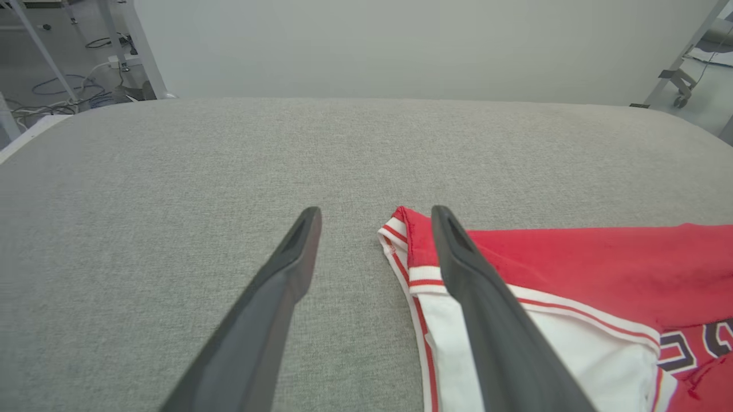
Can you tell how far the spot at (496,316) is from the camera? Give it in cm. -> It's about 6.2 centimeters away.
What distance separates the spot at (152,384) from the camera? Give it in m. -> I'd estimate 0.147 meters.
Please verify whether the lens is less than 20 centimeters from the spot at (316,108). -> nope
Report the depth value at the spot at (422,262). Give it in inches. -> Estimated at 7.1 inches.
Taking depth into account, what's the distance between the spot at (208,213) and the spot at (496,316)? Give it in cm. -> Estimated: 22.8 centimeters.
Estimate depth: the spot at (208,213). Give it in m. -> Approximately 0.226 meters.
